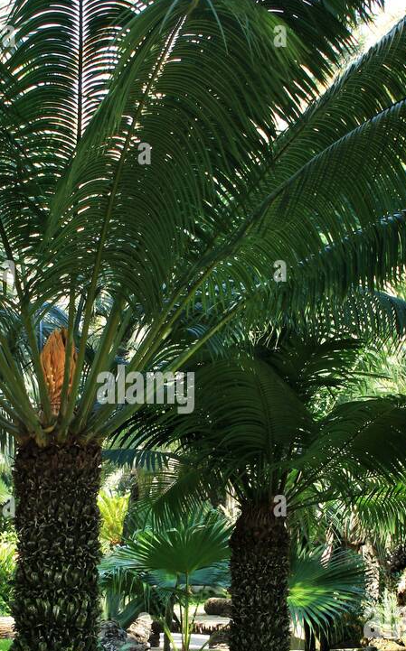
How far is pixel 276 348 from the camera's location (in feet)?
25.8

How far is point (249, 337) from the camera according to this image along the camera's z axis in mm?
7886

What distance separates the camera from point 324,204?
17.9 feet

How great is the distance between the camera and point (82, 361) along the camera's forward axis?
5.11m

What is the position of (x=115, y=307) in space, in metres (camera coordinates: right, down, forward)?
(-0.46, -0.09, 5.31)

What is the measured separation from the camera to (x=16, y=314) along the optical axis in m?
6.30

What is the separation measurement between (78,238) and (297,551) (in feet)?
28.4

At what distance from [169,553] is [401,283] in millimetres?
4741

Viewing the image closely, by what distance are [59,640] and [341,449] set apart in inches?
115

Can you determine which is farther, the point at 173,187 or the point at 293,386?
the point at 293,386

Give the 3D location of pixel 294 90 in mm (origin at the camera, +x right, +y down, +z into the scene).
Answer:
(477, -1233, 5547)

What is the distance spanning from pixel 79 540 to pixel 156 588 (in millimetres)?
8416

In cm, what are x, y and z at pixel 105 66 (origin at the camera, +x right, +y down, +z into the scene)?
(-53, -138, 558)

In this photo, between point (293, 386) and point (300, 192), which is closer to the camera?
point (300, 192)

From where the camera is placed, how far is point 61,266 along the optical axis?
16.3 feet

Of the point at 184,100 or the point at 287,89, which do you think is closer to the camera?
the point at 184,100

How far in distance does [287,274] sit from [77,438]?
1.63m

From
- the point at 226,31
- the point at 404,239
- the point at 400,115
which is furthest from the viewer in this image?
the point at 404,239

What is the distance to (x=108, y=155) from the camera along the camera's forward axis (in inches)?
186

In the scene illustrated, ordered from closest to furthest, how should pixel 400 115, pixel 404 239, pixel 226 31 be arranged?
pixel 226 31
pixel 400 115
pixel 404 239

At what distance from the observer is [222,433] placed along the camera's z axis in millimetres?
7057

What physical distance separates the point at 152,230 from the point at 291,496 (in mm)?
3154

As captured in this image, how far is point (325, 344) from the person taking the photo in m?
7.74
